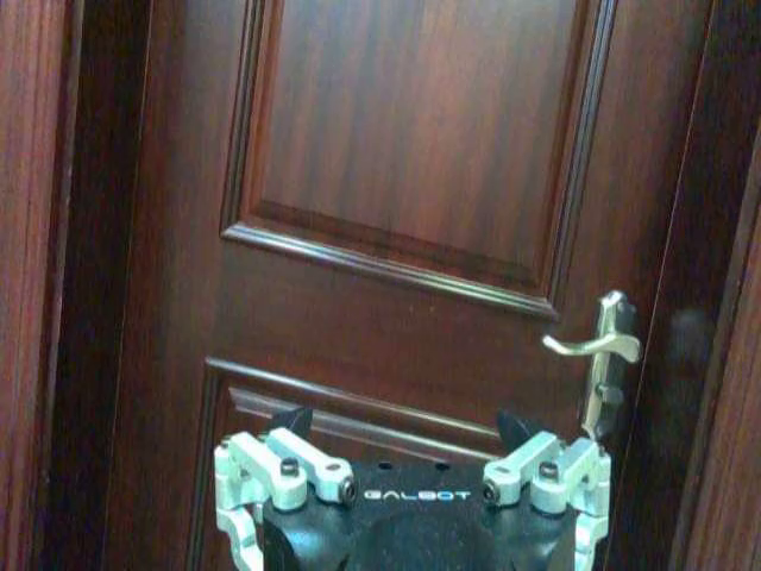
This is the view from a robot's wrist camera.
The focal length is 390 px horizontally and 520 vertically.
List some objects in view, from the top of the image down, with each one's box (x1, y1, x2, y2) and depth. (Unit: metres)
- brown wooden door: [106, 0, 707, 569], 0.497 m
- metal door handle: [542, 291, 641, 440], 0.453 m

